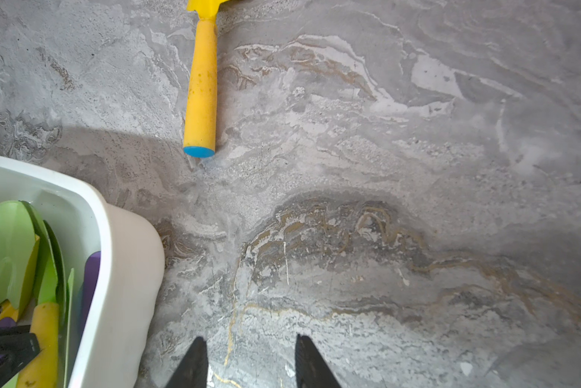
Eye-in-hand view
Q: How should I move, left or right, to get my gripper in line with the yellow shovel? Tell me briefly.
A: left
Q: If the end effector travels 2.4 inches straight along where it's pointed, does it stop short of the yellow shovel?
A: yes
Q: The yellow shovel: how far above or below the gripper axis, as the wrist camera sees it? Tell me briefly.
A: 1.6 inches up relative to the gripper axis.
